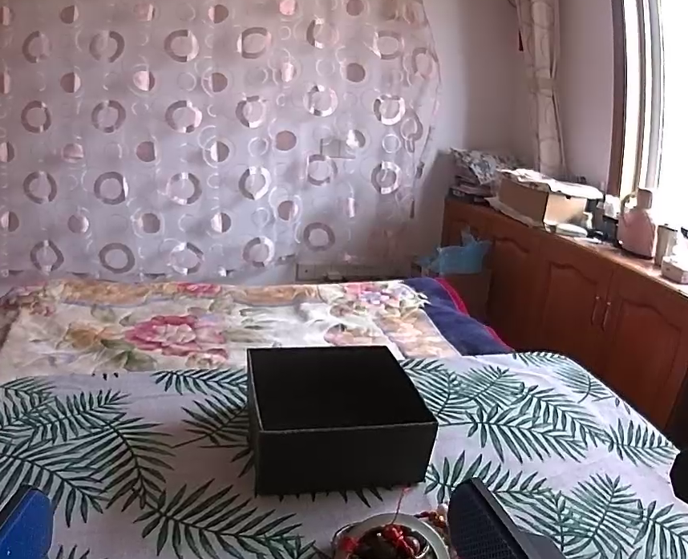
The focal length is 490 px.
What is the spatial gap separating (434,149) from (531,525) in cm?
224.5

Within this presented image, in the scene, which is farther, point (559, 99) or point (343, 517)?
point (559, 99)

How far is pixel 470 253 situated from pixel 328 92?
0.940 meters

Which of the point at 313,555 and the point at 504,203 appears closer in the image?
the point at 313,555

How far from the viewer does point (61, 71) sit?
5.678ft

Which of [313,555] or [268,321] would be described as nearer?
[313,555]

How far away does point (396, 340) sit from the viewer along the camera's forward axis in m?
1.290

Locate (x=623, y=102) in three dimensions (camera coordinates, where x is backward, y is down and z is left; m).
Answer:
(-1.786, -0.787, -1.228)

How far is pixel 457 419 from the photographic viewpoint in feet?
1.444

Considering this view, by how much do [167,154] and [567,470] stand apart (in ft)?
6.577

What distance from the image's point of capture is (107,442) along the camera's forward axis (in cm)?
34.9

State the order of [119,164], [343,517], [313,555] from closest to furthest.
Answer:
1. [313,555]
2. [343,517]
3. [119,164]

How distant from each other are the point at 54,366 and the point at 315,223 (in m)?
1.523

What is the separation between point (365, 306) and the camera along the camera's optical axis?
1499 millimetres

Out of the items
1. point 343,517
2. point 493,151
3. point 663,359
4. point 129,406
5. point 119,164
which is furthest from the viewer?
point 493,151

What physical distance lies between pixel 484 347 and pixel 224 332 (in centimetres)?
69.5

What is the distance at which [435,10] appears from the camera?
217.5 cm

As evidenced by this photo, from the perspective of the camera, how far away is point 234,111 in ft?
6.684

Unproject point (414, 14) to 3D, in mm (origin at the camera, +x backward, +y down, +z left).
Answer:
(-2143, -1285, -393)

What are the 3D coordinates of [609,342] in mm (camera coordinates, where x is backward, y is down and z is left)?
(-1480, 174, -901)

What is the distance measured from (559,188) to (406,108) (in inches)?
32.54

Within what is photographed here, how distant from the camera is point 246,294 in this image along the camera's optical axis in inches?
59.01

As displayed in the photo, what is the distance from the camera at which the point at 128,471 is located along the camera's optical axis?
1.050ft
